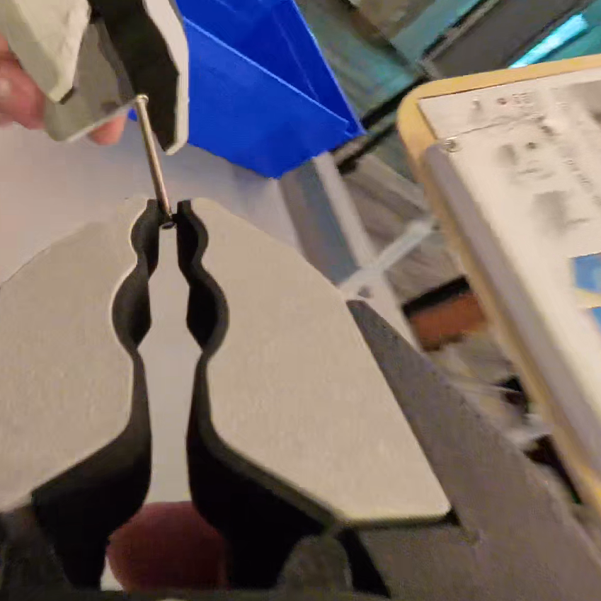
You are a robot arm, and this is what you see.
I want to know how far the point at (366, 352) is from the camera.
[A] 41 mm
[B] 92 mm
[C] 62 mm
B

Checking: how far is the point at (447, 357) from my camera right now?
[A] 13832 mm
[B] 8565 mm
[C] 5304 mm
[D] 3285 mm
D

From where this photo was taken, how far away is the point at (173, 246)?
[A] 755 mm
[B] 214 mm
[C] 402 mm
C

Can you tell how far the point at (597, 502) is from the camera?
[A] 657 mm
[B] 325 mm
B

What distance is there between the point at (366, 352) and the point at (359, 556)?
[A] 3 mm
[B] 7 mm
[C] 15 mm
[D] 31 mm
D

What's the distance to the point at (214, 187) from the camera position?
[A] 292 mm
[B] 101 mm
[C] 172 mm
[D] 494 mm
D

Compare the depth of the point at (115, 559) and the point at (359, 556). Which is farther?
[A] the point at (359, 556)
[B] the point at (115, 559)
B

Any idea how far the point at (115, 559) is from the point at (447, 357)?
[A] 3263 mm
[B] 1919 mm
A

